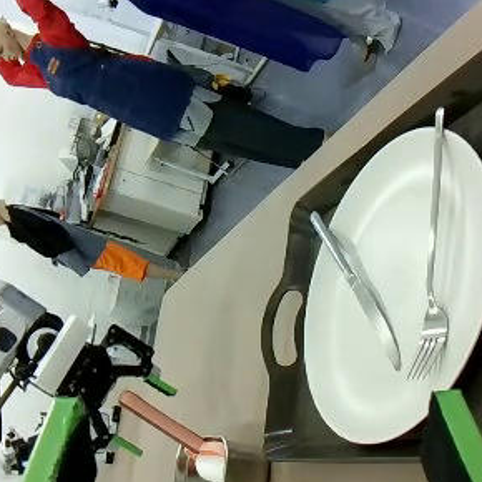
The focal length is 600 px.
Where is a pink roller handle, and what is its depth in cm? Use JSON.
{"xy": [148, 413], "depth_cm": 64.0}
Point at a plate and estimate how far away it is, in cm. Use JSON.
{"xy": [366, 399], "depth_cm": 46.8}
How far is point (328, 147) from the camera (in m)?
0.719
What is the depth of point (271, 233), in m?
0.808
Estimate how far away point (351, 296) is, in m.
0.538
